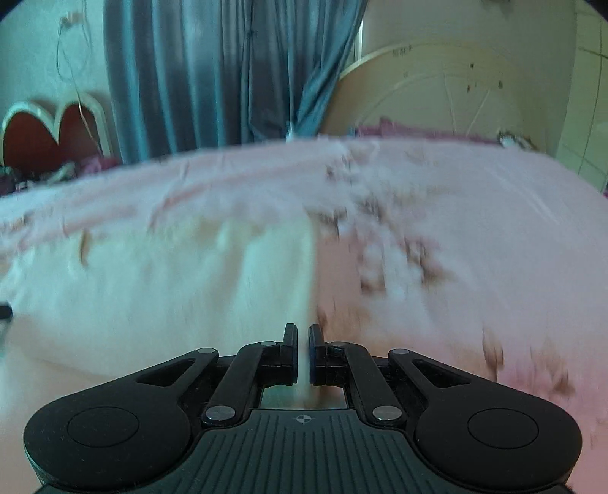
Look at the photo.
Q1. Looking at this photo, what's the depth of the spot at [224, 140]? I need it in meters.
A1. 1.36 m

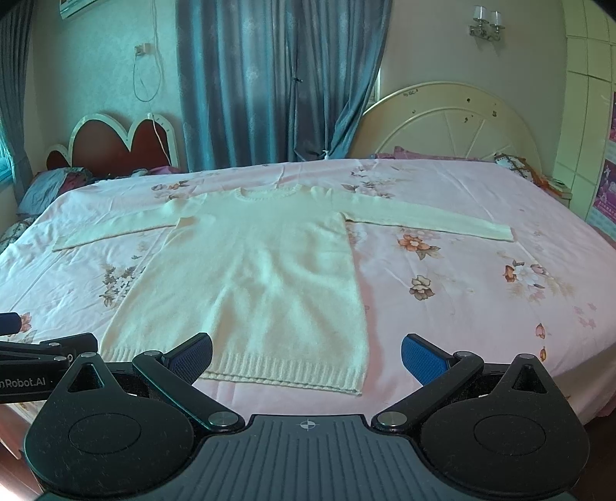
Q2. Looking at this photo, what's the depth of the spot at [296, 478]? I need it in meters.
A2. 0.04 m

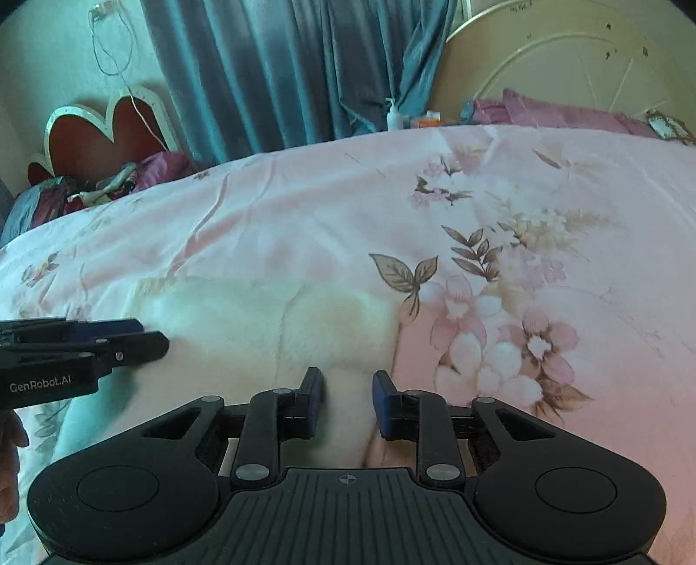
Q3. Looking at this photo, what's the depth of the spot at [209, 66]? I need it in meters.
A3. 1.04 m

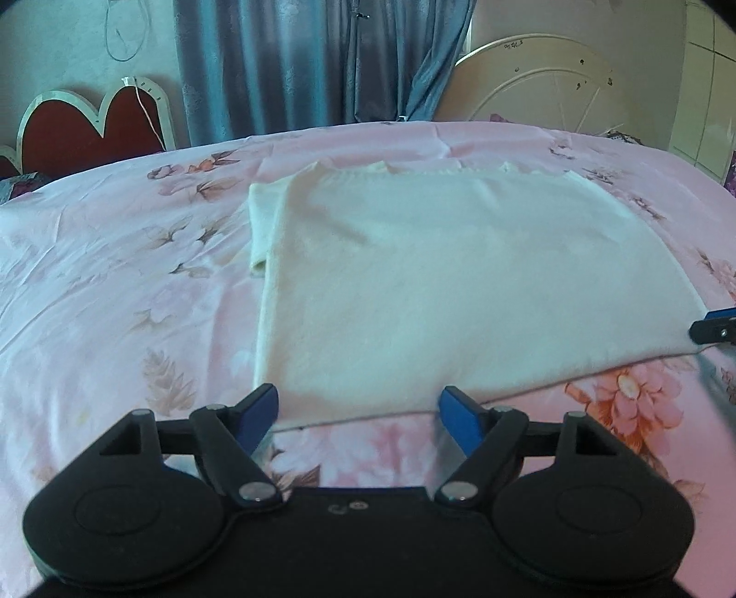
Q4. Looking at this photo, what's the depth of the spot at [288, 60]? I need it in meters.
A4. 1.19 m

